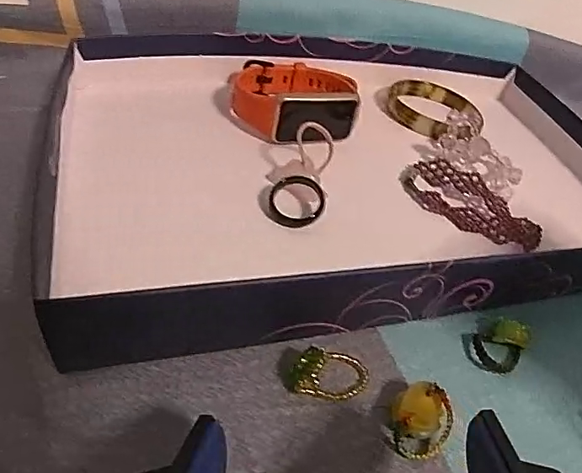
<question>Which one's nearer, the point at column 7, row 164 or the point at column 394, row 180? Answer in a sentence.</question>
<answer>Of the point at column 7, row 164 and the point at column 394, row 180, the shallower in depth is the point at column 7, row 164.</answer>
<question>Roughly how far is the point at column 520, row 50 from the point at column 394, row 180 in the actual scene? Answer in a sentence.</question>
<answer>The point at column 394, row 180 lies at a distance from the point at column 520, row 50 of about 26.0 cm.</answer>
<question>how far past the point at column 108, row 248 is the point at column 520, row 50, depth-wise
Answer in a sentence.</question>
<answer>Along the optical axis, the point at column 520, row 50 is offset behind the point at column 108, row 248 by 22.6 cm.</answer>
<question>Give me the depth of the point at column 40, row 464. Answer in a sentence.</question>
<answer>In camera coordinates, the point at column 40, row 464 has a depth of 11.7 cm.</answer>
